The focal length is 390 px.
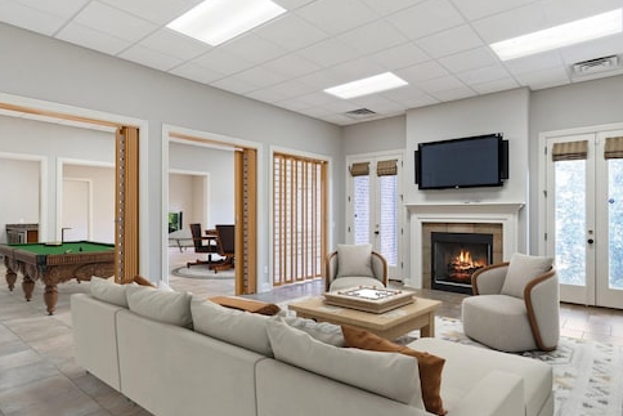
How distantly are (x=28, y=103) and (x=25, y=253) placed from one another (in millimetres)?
2178

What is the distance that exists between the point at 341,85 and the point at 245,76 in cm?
137

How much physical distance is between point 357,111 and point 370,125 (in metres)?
0.79

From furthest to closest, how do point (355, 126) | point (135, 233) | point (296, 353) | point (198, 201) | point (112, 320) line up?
point (198, 201)
point (355, 126)
point (135, 233)
point (112, 320)
point (296, 353)

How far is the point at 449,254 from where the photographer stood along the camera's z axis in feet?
20.6

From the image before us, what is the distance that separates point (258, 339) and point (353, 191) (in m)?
6.11

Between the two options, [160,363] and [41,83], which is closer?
[160,363]

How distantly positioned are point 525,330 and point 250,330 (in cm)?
270

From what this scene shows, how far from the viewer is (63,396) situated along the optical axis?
2777 millimetres

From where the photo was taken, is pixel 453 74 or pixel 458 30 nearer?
pixel 458 30

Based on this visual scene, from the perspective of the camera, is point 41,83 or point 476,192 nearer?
point 41,83

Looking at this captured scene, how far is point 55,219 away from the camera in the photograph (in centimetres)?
905

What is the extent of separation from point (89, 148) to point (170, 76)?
5.37 metres

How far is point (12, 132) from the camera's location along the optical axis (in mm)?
8519

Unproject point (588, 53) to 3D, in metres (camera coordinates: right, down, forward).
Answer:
(3.14, -1.74, 4.17)

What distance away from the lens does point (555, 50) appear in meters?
4.17

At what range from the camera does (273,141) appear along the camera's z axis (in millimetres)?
6449

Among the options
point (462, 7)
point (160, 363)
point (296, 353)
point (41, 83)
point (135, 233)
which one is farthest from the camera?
point (135, 233)

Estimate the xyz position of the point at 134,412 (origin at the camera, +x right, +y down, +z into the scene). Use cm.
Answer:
(-111, 130, 253)

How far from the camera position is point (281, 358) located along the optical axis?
63.1 inches

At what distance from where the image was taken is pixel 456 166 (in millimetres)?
5935

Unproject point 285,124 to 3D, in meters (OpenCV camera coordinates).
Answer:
(-0.43, -1.43, 6.66)

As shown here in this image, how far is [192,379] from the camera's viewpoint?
6.42ft
